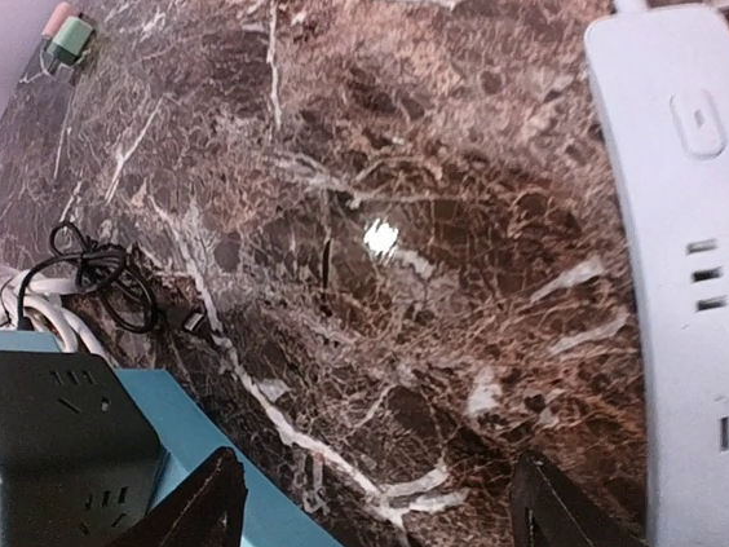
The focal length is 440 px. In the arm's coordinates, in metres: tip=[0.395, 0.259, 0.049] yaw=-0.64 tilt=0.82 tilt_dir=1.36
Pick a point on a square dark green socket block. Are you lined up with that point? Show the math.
Square dark green socket block: pixel (70, 455)
Going straight down, the gripper lands at: (427, 451)
Offset right in the picture ~ -0.077 m
Offset up in the picture ~ -0.004 m
Picture right, in the arm's axes = (cos(yaw), sin(yaw)) = (cos(-0.64), sin(-0.64)) = (0.802, -0.597)
Picture up, in the arm's axes = (-sin(yaw), cos(yaw)) = (0.597, 0.802)
Move = offset right * picture right + offset up * picture up = -0.077 * (0.802, -0.597) + (-0.004) * (0.597, 0.802) = (-0.064, 0.043) m
New position = tip + move = (0.395, 0.259) + (-0.064, 0.043) = (0.331, 0.302) m
Distance to move = sqrt((-0.064)**2 + 0.043**2) = 0.077 m
Lined up (within 0.02 m)? 0.077 >= 0.02, so no
